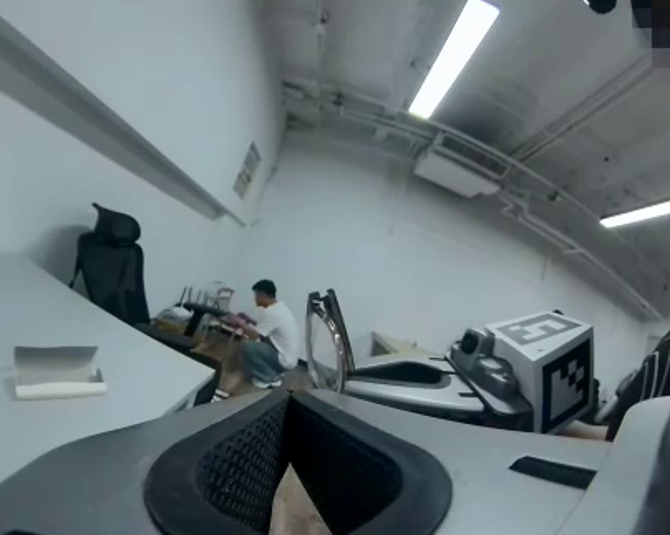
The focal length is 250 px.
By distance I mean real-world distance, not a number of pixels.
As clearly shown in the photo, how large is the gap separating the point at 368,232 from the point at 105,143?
2841mm

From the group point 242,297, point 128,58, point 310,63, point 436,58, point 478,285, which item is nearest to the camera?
point 128,58

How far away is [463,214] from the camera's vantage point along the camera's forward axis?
3.369 metres

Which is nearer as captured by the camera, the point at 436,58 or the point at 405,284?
the point at 436,58

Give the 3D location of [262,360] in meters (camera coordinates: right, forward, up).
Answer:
(-0.632, 2.126, -0.850)

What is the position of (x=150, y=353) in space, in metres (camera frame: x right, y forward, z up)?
(-0.478, 0.529, -0.233)

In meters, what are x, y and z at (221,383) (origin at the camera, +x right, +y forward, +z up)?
(-0.955, 1.911, -1.025)

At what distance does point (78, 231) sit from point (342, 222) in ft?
8.986

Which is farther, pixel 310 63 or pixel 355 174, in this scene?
pixel 355 174

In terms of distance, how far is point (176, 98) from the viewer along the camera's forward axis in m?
1.055

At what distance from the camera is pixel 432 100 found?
186.5 centimetres

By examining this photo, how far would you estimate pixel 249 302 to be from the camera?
3.040 meters

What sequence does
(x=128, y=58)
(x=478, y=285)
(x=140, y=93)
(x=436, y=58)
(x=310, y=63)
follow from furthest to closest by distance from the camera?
(x=478, y=285) > (x=310, y=63) > (x=436, y=58) > (x=140, y=93) > (x=128, y=58)

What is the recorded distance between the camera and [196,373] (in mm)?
556

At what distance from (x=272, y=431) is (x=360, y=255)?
314.4 centimetres

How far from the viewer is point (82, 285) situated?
0.797 meters

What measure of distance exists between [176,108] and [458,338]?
384.1 cm

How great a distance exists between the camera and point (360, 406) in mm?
91

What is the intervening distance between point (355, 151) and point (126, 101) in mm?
2890

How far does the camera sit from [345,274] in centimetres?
317.6

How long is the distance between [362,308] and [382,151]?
6.916 ft

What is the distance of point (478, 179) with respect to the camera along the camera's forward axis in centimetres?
278.6

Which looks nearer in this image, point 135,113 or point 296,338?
point 135,113
